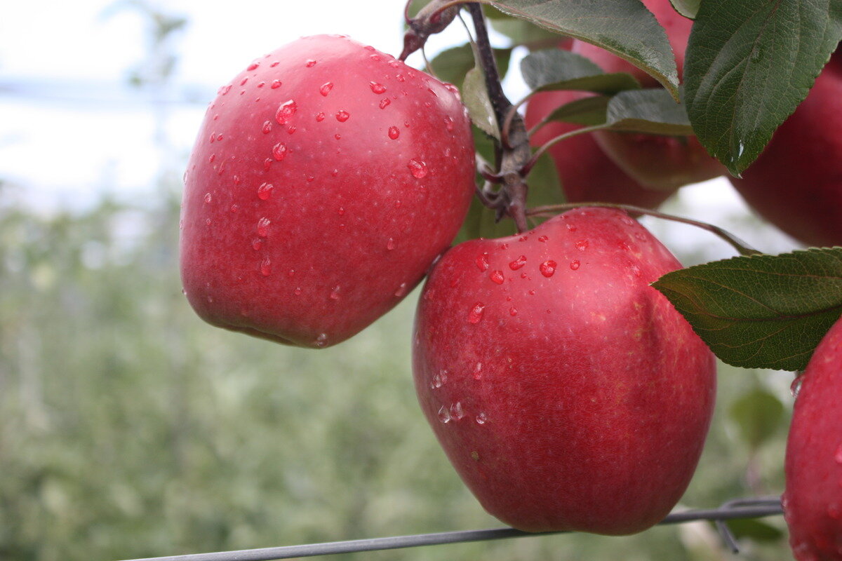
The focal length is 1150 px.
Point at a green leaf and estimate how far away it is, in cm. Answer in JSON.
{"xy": [571, 73], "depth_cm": 34.5}
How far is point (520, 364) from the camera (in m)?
0.285
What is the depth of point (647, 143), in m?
0.350
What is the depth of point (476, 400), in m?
0.289
